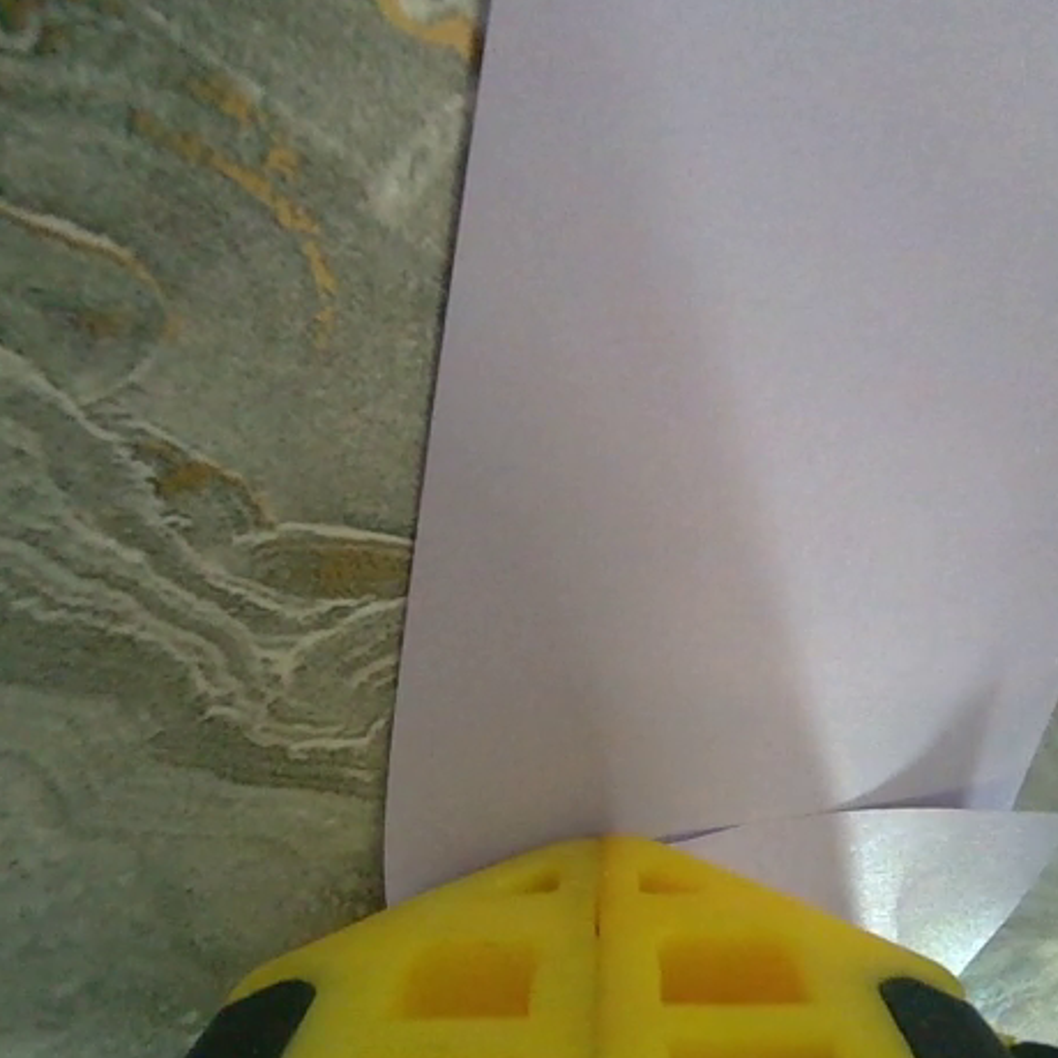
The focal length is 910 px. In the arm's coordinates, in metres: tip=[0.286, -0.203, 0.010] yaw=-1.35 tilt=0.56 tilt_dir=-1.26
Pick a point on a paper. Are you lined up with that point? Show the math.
Paper: pixel (844, 286)
Going straight down, the gripper lands at: (586, 885)
Error right in the picture: about 0.026 m
Error up in the picture: about 0.058 m
Picture right, in the arm's axes = (cos(yaw), sin(yaw)) = (cos(-1.35), sin(-1.35)) = (0.219, -0.976)
Picture up, in the arm's axes = (-sin(yaw), cos(yaw)) = (0.976, 0.219)
Move = error right * picture right + error up * picture up = 0.026 * (0.219, -0.976) + 0.058 * (0.976, 0.219) = (0.062, -0.013) m
Target = tip + move = (0.286, -0.203) + (0.062, -0.013) = (0.348, -0.216) m
Distance to move = sqrt(0.062^2 + (-0.013)^2) = 0.063 m
Lined up (within 0.02 m)? 0.063 >= 0.02, so no
